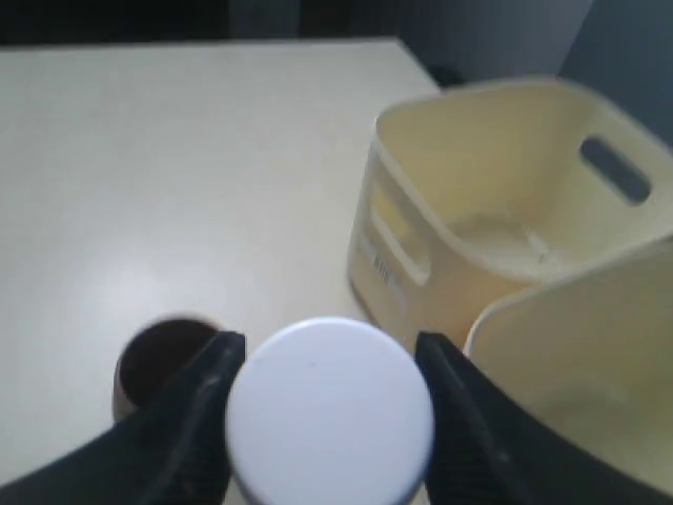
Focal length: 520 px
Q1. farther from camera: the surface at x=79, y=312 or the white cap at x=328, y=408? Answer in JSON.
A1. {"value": "surface at x=79, y=312"}

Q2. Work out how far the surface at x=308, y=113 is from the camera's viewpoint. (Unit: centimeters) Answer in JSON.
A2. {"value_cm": 64.9}

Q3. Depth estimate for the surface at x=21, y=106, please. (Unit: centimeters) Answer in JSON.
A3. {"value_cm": 56.3}

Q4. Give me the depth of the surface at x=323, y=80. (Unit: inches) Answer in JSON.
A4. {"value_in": 28.0}

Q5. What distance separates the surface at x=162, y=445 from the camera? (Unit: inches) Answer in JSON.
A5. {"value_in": 2.8}

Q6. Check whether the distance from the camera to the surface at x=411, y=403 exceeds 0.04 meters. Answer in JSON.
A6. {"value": true}

